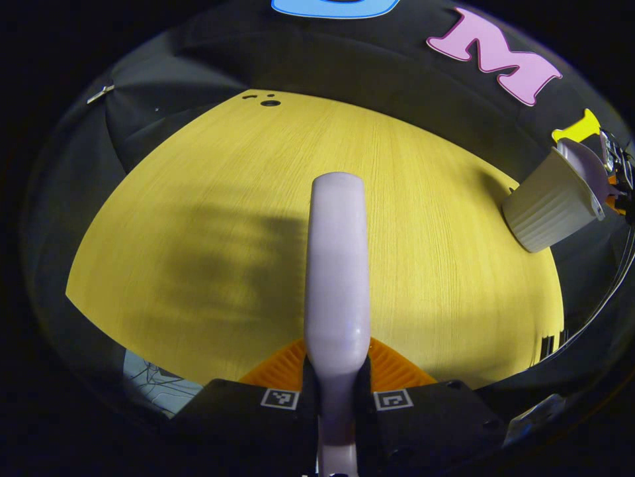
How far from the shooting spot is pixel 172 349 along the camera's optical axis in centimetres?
13.9

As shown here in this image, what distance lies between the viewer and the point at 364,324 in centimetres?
10.0

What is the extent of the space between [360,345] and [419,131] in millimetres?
596

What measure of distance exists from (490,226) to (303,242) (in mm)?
360

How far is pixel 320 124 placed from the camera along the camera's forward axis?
14.67 inches

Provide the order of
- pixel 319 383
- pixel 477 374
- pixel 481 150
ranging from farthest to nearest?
pixel 481 150, pixel 477 374, pixel 319 383

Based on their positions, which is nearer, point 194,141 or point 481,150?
point 194,141

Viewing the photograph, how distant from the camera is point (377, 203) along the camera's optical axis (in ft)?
0.910

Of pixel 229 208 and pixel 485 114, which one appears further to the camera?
pixel 485 114

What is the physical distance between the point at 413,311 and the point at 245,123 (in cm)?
44.3

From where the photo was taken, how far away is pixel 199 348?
148 millimetres

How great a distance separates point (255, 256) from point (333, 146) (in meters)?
0.253

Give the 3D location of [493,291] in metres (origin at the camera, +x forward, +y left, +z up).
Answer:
(0.231, -0.265, -0.092)

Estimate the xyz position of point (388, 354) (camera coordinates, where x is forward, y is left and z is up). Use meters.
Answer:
(0.101, -0.040, -0.076)

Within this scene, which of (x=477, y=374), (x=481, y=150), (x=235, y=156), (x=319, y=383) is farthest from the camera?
(x=481, y=150)

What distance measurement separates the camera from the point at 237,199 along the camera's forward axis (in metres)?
0.241

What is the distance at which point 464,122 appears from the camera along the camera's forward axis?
0.396 m

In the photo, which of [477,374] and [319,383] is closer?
[319,383]

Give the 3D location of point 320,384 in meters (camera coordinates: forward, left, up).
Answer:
(0.087, 0.000, -0.088)

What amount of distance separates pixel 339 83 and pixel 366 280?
554 millimetres

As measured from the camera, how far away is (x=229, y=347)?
0.155 metres

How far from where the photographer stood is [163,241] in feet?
0.636

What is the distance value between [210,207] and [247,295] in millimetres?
126
